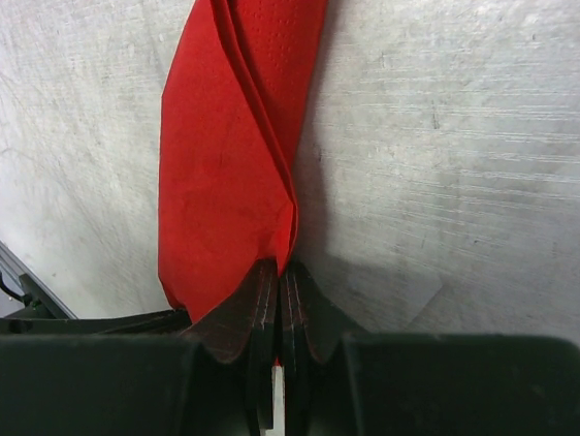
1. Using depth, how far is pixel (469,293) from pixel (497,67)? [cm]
5.6 centimeters
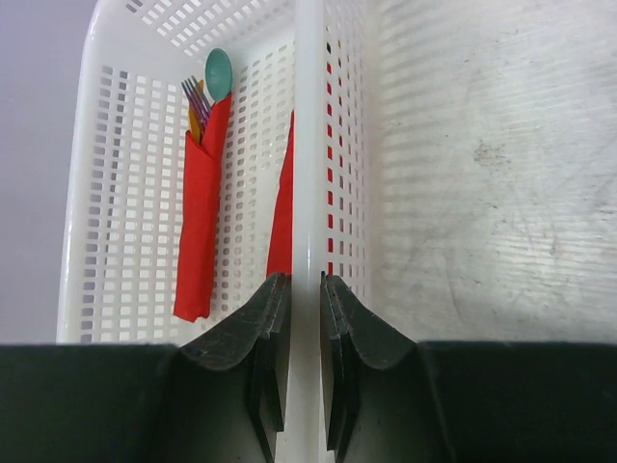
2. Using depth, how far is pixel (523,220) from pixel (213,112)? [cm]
25.9 centimeters
